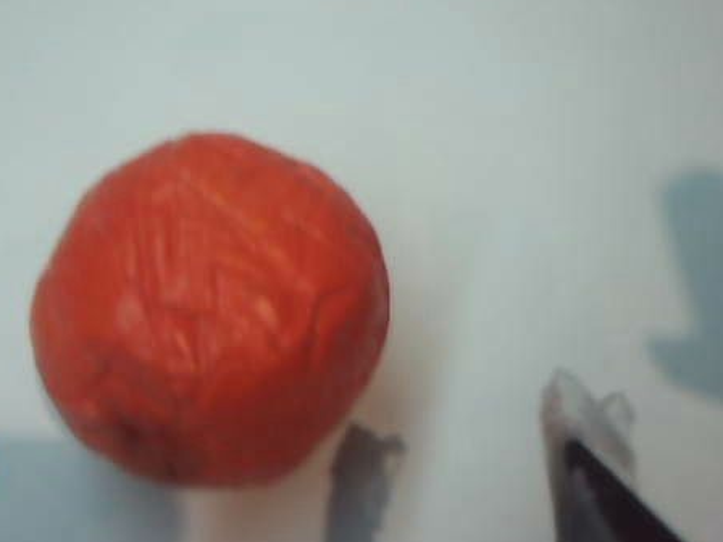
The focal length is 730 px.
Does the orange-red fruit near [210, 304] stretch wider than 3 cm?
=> Yes
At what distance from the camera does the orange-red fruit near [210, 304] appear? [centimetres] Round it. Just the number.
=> 13
